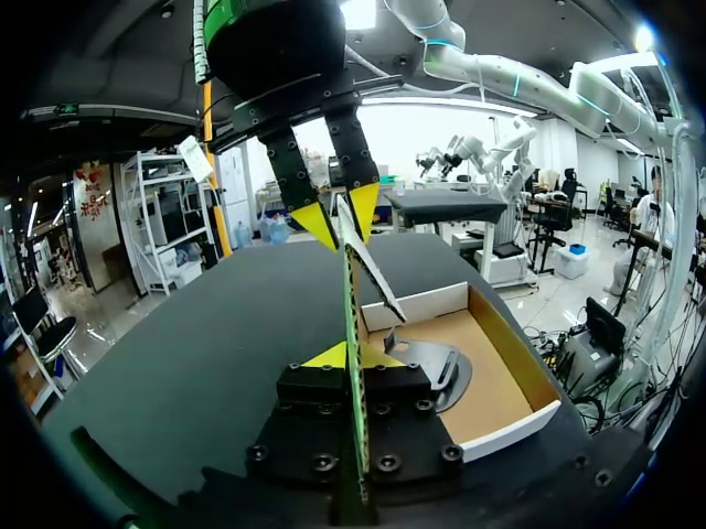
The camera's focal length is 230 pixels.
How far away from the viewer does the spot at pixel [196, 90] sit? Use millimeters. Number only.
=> 2404
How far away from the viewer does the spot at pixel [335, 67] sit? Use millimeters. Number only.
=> 104
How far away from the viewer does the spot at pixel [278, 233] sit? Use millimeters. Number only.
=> 3801
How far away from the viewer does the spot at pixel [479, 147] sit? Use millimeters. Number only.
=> 1169
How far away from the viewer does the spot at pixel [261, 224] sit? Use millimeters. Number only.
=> 3994
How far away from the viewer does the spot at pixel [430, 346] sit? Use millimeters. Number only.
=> 199
